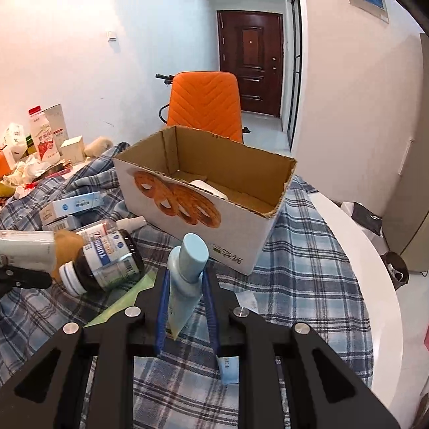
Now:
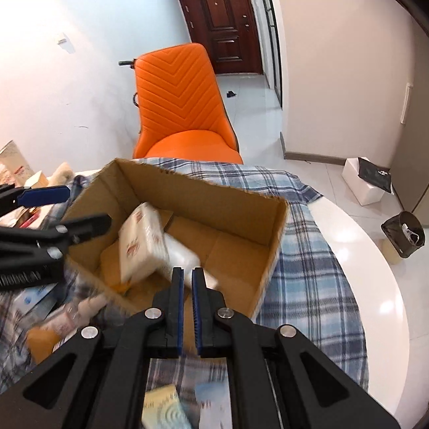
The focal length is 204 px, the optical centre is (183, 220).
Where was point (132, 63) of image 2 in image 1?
[167, 78]
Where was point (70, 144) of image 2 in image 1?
[94, 136]
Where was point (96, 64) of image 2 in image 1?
[134, 71]
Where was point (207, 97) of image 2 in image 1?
[228, 123]
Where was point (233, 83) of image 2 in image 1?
[249, 121]
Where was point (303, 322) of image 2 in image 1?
[307, 260]
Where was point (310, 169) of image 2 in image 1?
hidden
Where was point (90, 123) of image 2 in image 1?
[115, 123]
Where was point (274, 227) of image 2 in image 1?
[286, 182]
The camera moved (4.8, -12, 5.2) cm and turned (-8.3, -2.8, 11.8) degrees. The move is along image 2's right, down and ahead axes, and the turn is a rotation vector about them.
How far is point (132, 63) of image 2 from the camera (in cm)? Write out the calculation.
In image 1: (167, 78)
Lens distortion: too large to triangulate
Depth ≈ 102.7 cm
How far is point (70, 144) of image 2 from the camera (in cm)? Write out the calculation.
In image 1: (94, 136)
Lens distortion: too large to triangulate
Depth ≈ 104.2 cm
